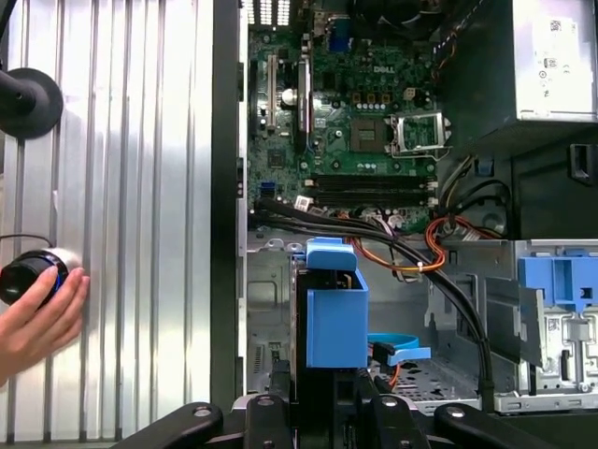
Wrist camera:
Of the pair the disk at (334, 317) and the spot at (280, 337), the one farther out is the spot at (280, 337).
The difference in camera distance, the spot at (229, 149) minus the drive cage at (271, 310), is -165 millimetres.
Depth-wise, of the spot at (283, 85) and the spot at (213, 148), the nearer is the spot at (213, 148).
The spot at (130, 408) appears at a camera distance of 433 millimetres.
